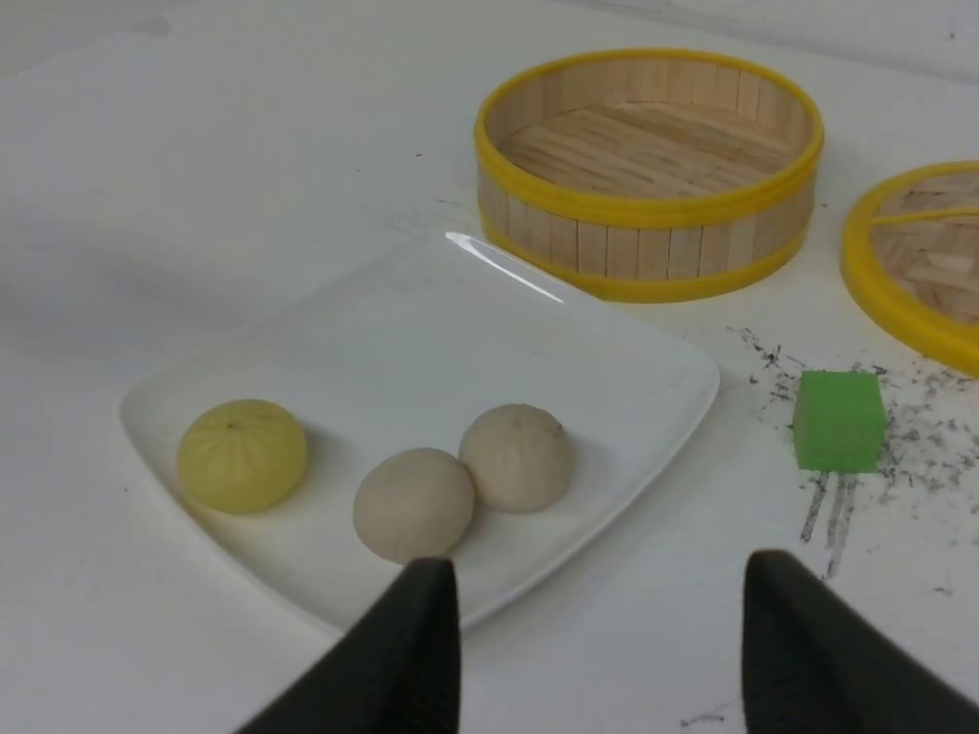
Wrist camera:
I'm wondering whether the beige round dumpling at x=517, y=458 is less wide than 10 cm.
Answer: Yes
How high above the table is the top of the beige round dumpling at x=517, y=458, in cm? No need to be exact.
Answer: 5 cm
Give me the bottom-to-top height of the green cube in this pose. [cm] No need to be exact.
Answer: 3 cm
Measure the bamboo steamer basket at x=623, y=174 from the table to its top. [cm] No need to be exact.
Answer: 7 cm
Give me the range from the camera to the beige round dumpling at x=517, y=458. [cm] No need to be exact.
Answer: 40 cm
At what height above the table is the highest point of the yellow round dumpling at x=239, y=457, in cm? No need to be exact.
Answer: 5 cm
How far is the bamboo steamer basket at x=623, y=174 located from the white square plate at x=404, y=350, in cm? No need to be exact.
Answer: 20 cm
